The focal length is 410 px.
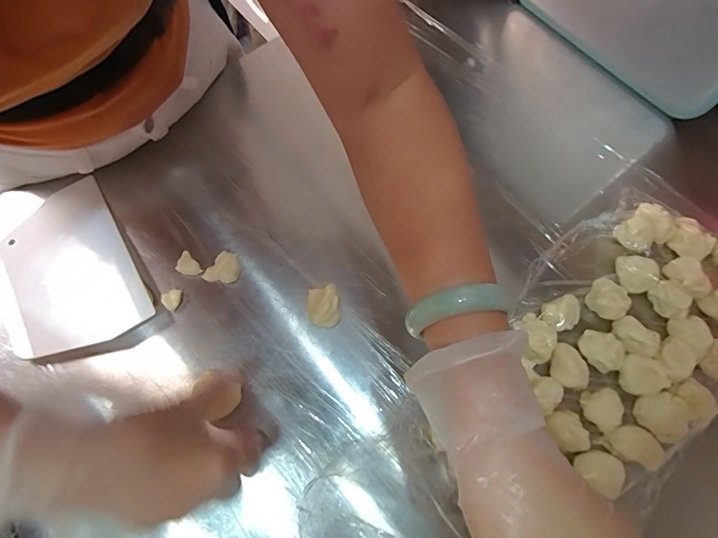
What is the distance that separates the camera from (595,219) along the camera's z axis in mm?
453

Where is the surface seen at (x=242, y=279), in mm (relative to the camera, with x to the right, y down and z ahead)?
(-120, 11, 417)

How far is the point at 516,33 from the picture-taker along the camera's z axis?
0.60 m

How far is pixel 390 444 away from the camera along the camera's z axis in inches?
14.76

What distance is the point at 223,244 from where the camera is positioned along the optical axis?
0.43 m

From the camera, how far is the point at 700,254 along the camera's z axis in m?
0.43

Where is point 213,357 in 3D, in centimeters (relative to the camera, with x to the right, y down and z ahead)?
(-13.9, 8.4, 39.1)

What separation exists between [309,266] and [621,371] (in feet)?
1.01

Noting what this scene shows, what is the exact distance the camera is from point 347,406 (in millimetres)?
386

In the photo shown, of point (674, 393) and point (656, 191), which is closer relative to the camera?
point (674, 393)

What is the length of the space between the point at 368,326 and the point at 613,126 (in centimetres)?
43.1

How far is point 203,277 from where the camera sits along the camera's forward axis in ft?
1.35

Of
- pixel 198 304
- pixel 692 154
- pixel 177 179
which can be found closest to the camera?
pixel 198 304

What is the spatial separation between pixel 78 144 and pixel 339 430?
1.185 ft

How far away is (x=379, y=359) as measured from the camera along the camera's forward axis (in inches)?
15.73

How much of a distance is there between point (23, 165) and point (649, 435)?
64.9 centimetres

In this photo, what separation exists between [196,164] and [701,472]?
58.1 centimetres

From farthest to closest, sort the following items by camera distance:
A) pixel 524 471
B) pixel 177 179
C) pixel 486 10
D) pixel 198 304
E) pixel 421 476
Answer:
pixel 486 10, pixel 177 179, pixel 198 304, pixel 421 476, pixel 524 471

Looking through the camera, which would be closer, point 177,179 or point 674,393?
point 674,393

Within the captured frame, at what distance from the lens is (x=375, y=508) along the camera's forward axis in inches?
14.04

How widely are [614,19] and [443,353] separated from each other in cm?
52.1

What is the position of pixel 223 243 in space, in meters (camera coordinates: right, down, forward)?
(-0.145, -0.027, 0.429)

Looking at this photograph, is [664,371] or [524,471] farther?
[664,371]
